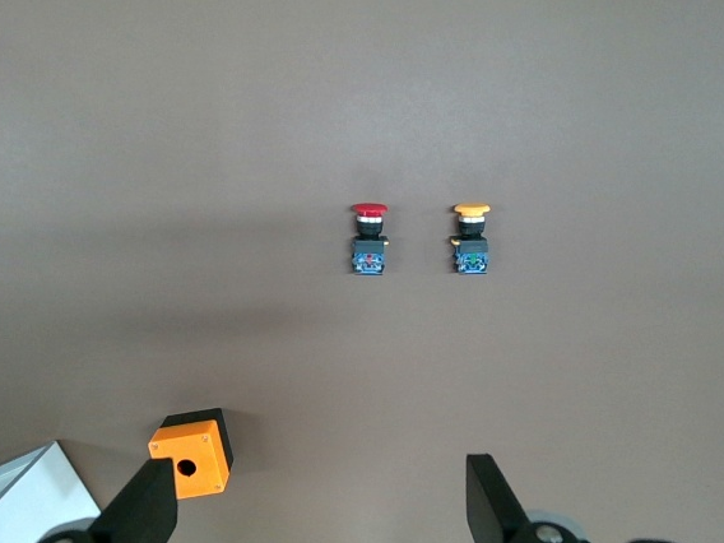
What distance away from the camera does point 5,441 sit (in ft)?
1.964

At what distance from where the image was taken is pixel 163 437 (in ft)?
1.808

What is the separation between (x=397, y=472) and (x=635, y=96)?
534 mm

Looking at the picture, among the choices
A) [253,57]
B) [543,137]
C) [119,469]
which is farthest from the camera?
[119,469]

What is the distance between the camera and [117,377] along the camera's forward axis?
591mm

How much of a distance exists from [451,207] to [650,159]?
23.6cm

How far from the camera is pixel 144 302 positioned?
22.64 inches

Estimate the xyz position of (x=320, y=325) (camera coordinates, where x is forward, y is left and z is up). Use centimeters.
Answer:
(59.3, 5.0, -6.6)

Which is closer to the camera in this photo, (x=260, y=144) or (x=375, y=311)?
(x=260, y=144)

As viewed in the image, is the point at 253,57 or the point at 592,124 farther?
the point at 592,124

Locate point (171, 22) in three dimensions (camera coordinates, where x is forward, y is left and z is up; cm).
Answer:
(51.8, 20.0, 26.2)

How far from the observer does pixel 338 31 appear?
529 millimetres

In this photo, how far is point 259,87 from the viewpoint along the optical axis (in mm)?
535

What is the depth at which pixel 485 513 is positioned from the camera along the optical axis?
0.413ft

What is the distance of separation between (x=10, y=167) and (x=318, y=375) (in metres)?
0.419

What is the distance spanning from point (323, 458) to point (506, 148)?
0.441 meters

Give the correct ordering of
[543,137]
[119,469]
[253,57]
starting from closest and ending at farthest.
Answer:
[253,57] < [543,137] < [119,469]

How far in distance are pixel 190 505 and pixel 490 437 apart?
0.401 meters

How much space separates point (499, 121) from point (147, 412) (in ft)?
1.785

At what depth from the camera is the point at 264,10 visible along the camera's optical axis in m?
0.521

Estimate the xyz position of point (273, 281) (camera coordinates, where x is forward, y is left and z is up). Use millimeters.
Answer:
(579, 104, -12)

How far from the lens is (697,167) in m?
0.580

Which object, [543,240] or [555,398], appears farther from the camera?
[555,398]
